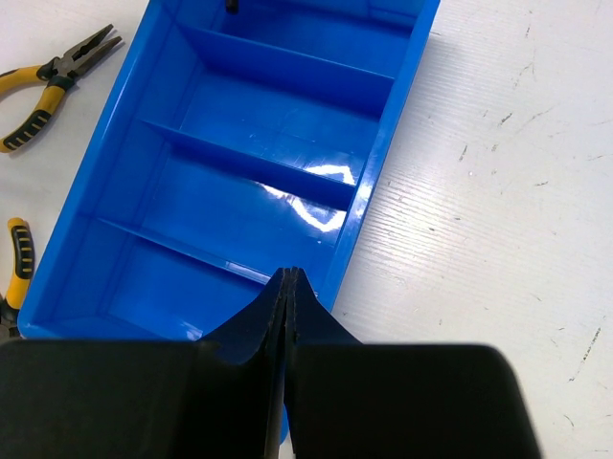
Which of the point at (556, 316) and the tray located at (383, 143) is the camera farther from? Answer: the point at (556, 316)
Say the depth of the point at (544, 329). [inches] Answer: 11.0 inches
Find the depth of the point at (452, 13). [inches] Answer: 12.7 inches
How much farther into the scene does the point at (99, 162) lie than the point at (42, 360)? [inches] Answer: 8.9 inches
